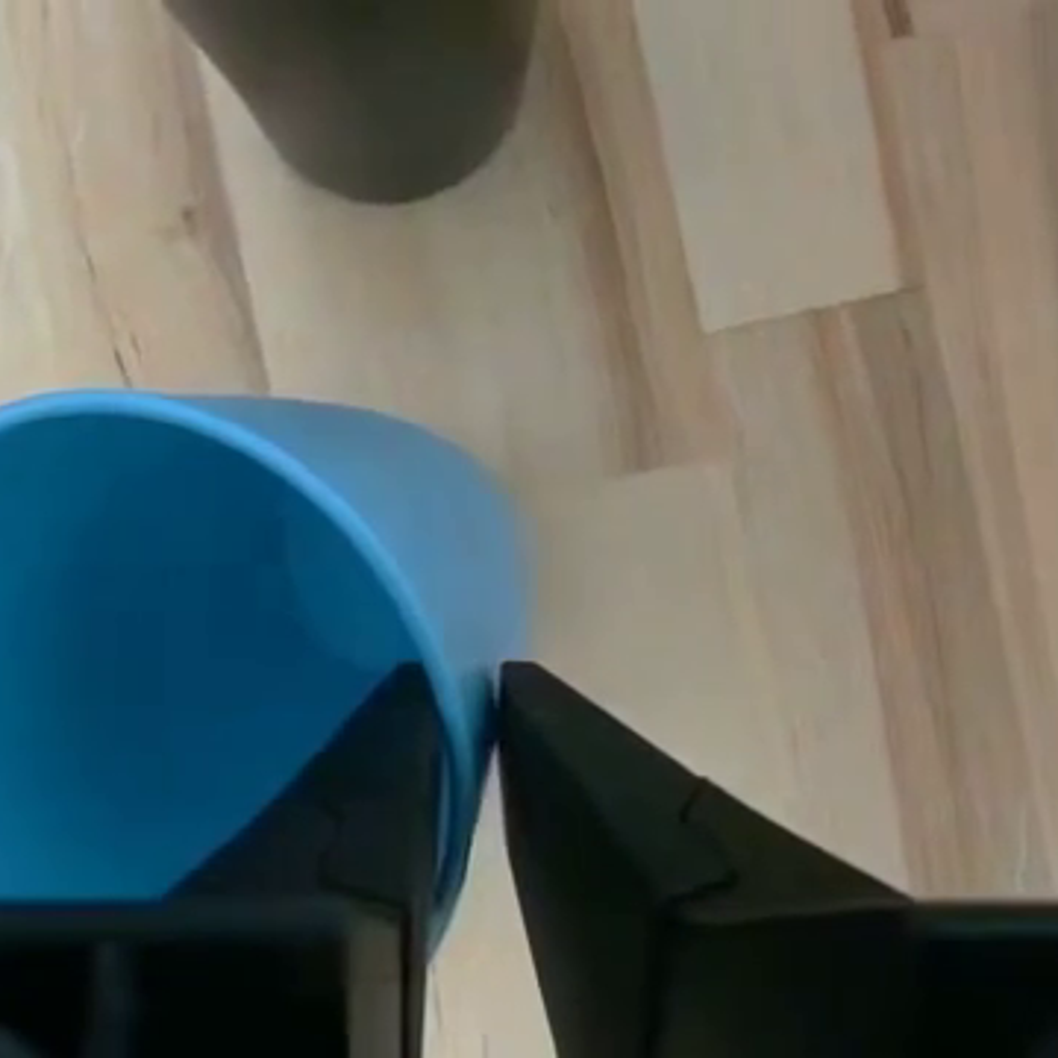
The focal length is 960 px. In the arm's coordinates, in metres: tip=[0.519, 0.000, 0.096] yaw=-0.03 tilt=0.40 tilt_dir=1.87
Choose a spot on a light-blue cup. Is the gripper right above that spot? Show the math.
Light-blue cup: at (157, 568)
Going straight down, the gripper lands at: (504, 629)
Error right in the image ~ -0.049 m
Error up in the image ~ 0.015 m
Image right, in the arm's axes = (cos(yaw), sin(yaw)) = (cos(-0.03), sin(-0.03)) = (1.000, -0.030)
Image up, in the arm's axes = (-sin(yaw), cos(yaw)) = (0.030, 1.000)
Move = error right * image right + error up * image up = -0.049 * (1.000, -0.030) + 0.015 * (0.030, 1.000) = (-0.049, 0.016) m
New position = tip + move = (0.519, 0.000) + (-0.049, 0.016) = (0.470, 0.016) m
Distance to move = sqrt((-0.049)**2 + 0.016**2) = 0.052 m
Lined up (within 0.02 m)? 0.052 >= 0.02, so no
